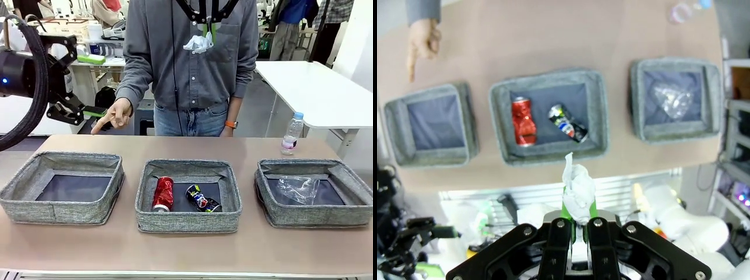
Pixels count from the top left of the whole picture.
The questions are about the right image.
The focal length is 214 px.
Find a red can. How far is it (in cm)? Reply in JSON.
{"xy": [523, 121], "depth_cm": 54.9}
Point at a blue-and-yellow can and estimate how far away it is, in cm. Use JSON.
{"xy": [567, 123], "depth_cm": 55.5}
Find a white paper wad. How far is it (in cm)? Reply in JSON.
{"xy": [576, 187], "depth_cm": 12.4}
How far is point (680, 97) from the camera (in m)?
0.573
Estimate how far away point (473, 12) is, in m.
0.488
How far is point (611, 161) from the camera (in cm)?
63.9
